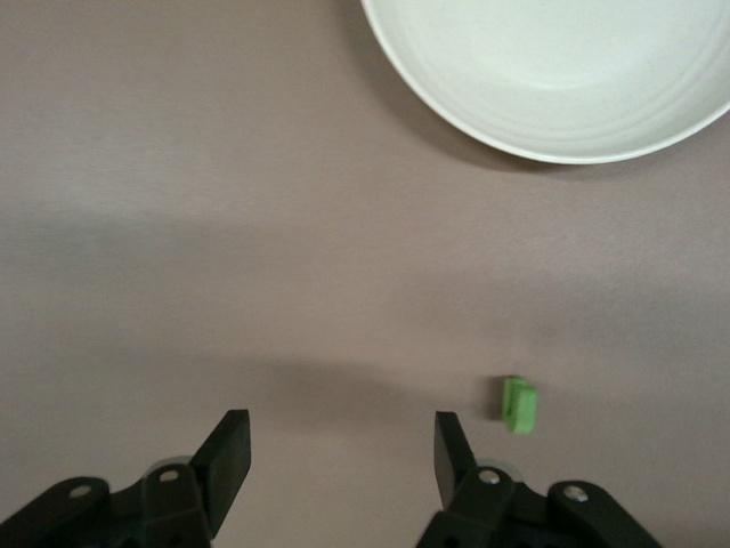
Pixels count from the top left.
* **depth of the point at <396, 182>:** 21.7 centimetres
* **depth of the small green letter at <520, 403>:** 20.7 centimetres
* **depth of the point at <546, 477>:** 22.9 centimetres
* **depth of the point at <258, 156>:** 21.6 centimetres
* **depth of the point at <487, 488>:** 10.7 centimetres
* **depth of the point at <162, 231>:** 21.9 centimetres
